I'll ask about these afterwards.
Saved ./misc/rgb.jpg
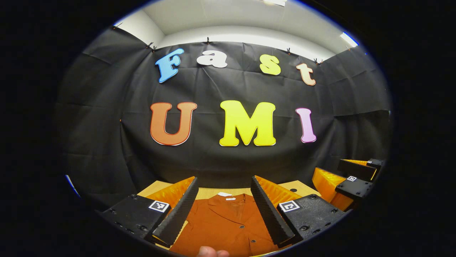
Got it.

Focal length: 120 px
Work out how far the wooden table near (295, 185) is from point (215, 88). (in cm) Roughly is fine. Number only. 97
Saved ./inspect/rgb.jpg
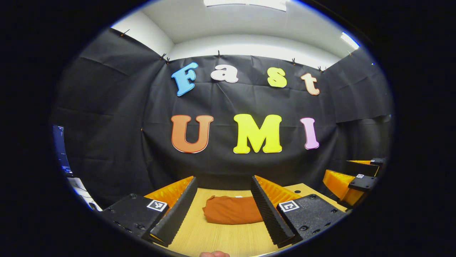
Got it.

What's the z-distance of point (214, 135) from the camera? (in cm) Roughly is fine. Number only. 74
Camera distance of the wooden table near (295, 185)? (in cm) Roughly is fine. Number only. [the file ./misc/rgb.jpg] 64
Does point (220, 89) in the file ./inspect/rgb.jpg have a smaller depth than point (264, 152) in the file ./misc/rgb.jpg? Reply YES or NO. NO.
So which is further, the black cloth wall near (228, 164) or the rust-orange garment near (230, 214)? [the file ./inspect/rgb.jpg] black cloth wall
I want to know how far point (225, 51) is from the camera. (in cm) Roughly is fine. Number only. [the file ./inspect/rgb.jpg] 84
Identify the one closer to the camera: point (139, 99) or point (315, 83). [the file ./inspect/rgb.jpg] point (139, 99)
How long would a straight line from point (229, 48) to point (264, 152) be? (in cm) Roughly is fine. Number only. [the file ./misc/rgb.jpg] 96
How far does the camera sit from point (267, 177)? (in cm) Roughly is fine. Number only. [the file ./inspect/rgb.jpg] 71
